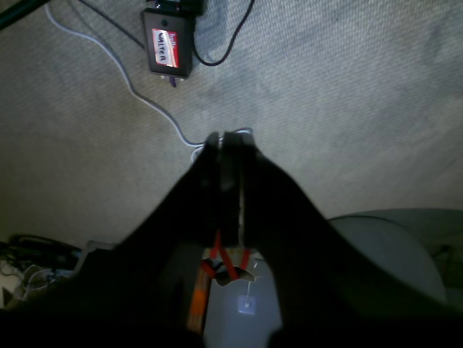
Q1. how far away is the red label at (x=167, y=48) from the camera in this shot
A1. 0.563 metres.

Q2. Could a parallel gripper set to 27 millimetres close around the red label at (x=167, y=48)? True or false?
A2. False.

